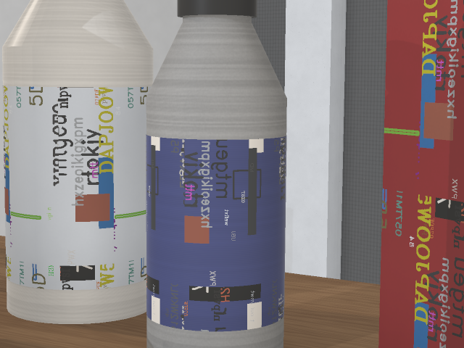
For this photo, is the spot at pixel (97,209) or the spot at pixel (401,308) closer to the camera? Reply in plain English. Pretty sure it's the spot at pixel (401,308).
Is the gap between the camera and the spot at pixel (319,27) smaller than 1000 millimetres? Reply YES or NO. NO
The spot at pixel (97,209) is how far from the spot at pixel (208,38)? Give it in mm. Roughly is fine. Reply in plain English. It comes to 101 millimetres.
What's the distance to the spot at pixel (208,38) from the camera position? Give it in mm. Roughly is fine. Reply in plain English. It's about 341 millimetres away.
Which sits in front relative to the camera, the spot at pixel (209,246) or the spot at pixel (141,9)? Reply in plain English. The spot at pixel (209,246) is closer.
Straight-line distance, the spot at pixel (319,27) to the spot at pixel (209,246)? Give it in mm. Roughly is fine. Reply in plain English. Somewhere around 2711 millimetres.
